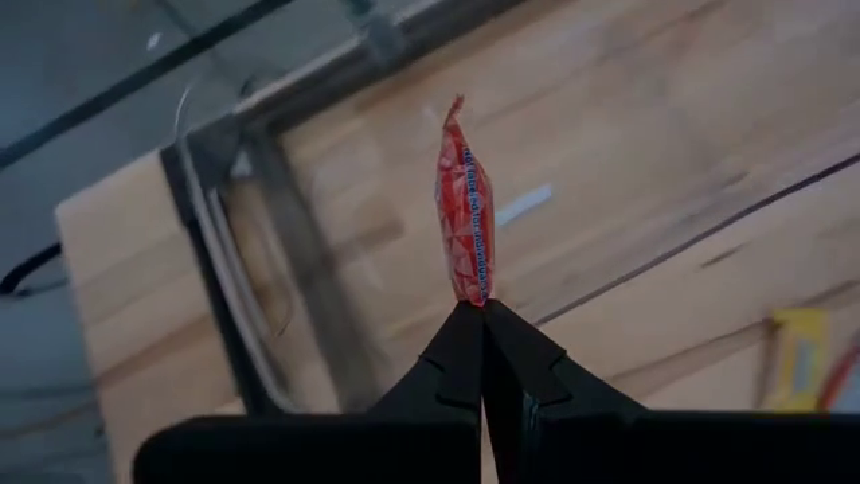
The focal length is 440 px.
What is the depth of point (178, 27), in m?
1.474
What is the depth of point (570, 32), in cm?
27.9
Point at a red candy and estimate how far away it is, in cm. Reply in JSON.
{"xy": [462, 203], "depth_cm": 10.3}
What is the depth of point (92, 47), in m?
1.539
